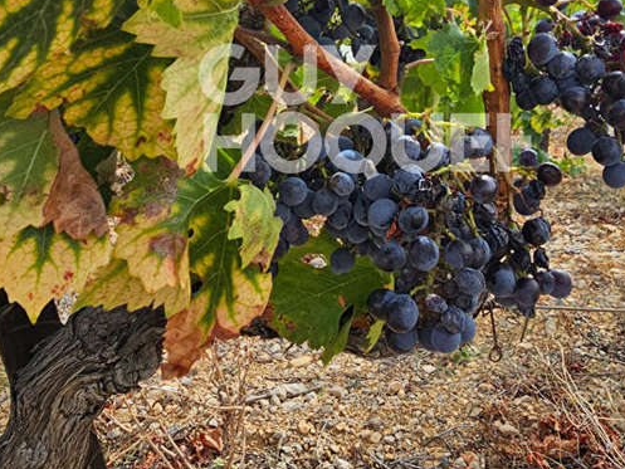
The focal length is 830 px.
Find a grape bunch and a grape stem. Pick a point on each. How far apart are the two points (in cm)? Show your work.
Grape bunch: at (416, 231), depth ≈ 51.7 cm
Grape stem: at (321, 53), depth ≈ 47.1 cm
Gap in the image plane ≈ 12.2 cm
Depth gap = 51.7 − 47.1 = 4.6 cm
Distance = √(gap in the image plane² + depth gap²) = √(12.2² + 4.6²) = 13.0 cm
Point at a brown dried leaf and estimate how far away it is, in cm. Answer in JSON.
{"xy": [73, 190], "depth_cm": 39.7}
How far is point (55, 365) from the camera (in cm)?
65.7
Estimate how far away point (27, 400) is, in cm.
67.0
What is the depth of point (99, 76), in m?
0.387
